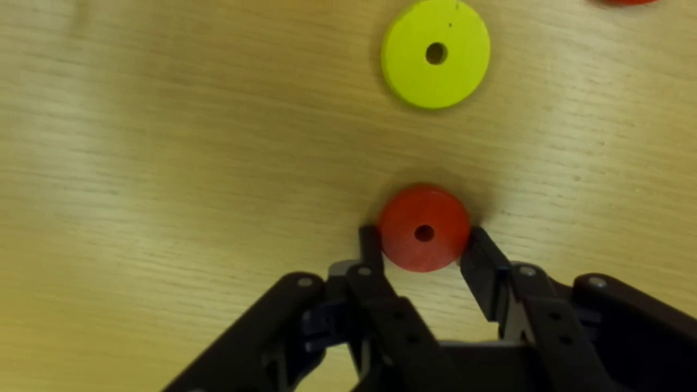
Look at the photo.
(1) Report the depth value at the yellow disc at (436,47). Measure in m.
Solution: 0.137 metres
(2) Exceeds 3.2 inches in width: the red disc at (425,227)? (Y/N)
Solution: N
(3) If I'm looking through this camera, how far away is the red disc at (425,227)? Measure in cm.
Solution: 16.2 centimetres
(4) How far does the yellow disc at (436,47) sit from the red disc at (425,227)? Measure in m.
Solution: 0.069 metres
